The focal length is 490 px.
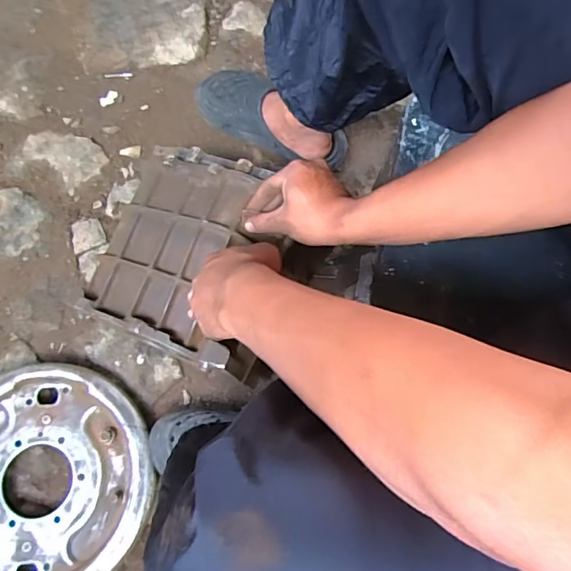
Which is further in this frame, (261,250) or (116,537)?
(116,537)

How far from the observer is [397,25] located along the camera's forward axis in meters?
0.420

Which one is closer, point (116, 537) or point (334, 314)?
point (334, 314)

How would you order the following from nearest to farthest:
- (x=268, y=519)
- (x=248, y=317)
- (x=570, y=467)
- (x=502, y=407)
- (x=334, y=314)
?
(x=570, y=467), (x=502, y=407), (x=268, y=519), (x=334, y=314), (x=248, y=317)

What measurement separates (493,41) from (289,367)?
304mm

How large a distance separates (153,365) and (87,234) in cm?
23.7

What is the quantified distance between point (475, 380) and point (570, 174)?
8.43 inches

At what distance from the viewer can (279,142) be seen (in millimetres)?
765

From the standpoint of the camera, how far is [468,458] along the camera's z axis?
0.175 m

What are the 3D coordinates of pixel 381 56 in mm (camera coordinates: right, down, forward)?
(98, -234, 501)

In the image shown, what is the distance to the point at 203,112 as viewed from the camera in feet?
2.606

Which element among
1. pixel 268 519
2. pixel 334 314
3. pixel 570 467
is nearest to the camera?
pixel 570 467

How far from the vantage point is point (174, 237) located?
1.932 feet

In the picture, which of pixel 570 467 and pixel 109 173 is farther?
pixel 109 173

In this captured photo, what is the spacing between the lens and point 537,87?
0.380 m

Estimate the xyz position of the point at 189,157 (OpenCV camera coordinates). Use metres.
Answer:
(-0.123, -0.163, 0.624)

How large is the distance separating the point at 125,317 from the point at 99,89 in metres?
0.480

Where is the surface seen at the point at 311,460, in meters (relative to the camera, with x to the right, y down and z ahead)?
(0.012, 0.081, 0.226)

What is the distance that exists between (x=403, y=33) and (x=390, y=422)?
0.358 meters

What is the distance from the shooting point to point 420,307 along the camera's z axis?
0.487m

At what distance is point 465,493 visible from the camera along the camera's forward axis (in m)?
0.173

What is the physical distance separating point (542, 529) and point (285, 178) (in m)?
0.416

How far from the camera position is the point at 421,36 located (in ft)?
1.383
